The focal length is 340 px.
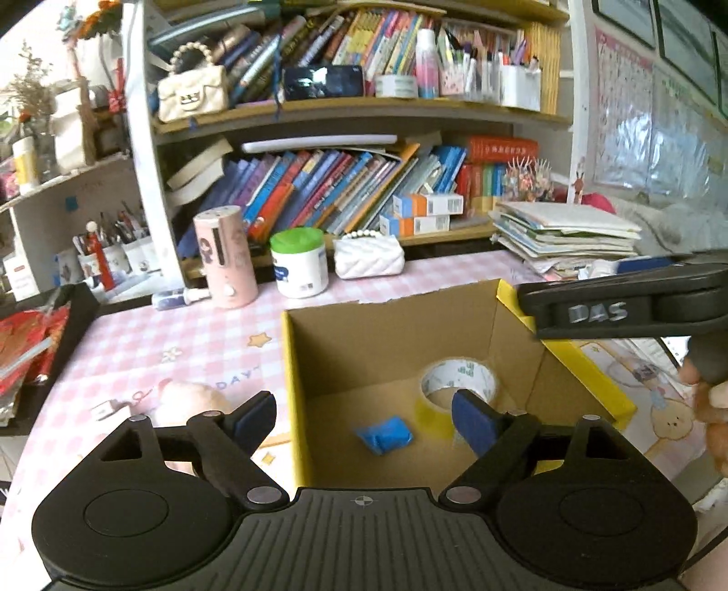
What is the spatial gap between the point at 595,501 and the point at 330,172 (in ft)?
2.273

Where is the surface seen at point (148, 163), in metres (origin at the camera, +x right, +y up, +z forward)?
(-0.376, 0.260, 0.458)

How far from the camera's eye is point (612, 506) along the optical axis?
0.152 ft

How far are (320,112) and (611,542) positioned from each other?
27.76 inches

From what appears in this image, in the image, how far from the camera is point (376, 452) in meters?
0.298

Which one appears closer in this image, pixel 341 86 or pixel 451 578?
pixel 451 578

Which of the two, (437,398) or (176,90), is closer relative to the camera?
(437,398)

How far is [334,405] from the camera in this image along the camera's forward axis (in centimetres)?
36.9

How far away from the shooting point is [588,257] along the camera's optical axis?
56.5cm

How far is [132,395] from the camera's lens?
378 mm

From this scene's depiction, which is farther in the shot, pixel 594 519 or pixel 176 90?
pixel 176 90

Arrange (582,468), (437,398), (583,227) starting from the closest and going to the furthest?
(582,468)
(437,398)
(583,227)

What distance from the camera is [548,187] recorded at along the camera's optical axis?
2.468ft

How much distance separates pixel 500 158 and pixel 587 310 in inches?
30.78

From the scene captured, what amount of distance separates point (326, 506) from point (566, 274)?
669 millimetres

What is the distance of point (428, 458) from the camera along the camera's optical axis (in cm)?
30.3

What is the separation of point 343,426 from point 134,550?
1.038 ft

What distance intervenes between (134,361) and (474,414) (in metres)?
0.516

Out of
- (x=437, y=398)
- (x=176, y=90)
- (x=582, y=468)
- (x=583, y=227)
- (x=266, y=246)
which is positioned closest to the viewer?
(x=582, y=468)

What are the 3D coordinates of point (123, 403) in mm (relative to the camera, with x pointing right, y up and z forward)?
(-327, -121, 363)

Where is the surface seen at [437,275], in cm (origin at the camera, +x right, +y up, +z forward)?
(13.5, 7.4, 63.7)

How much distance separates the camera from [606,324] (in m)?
0.099

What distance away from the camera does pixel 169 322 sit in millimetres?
529
